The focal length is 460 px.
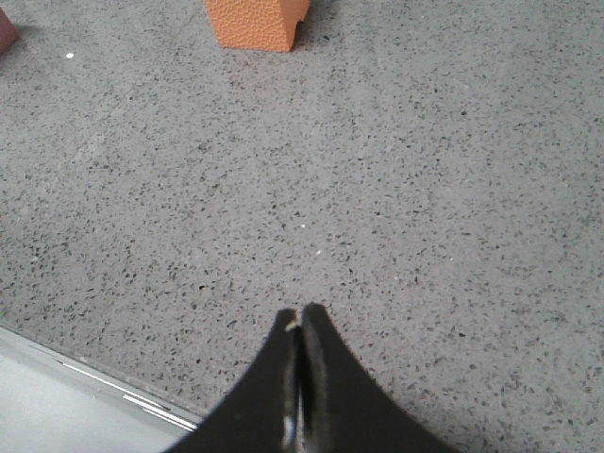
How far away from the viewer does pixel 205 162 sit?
0.299 meters

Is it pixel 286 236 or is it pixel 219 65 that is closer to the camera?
pixel 286 236

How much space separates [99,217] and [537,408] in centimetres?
25.1

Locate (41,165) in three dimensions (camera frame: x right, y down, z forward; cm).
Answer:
(-17.4, -3.4, 31.7)

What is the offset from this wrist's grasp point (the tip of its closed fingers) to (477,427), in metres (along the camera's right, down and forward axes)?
(0.070, 0.055, 0.076)

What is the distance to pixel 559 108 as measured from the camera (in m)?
0.285

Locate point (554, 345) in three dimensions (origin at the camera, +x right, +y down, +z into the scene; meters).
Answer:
(0.113, 0.057, 0.207)

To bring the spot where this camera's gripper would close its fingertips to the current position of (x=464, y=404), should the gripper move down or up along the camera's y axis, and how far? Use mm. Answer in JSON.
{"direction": "down", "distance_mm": 48}

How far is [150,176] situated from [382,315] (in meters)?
0.171

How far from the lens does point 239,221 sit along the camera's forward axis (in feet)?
0.883

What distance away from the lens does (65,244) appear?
27.6 cm

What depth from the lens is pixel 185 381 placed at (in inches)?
8.67

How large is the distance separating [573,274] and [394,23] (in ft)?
0.744

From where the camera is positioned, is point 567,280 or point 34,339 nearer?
point 567,280

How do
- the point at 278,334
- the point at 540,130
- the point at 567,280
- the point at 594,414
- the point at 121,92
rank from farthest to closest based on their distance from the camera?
the point at 121,92 → the point at 540,130 → the point at 567,280 → the point at 594,414 → the point at 278,334

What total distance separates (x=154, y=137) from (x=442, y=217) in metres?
0.196

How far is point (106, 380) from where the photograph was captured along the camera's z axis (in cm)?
22.9

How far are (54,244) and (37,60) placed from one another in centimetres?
19.8

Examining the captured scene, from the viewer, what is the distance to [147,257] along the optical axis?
26.3 centimetres

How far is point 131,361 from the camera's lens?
0.754ft

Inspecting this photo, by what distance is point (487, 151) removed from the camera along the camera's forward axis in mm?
274

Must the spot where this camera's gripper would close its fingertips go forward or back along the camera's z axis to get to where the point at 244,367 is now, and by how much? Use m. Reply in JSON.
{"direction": "forward", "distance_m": 0.104}

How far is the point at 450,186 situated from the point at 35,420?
24.7cm

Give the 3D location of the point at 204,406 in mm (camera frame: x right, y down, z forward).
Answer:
(-43, 87, 213)

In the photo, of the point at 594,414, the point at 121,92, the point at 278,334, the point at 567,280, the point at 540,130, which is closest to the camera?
the point at 278,334

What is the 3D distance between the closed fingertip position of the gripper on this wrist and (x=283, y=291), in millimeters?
124
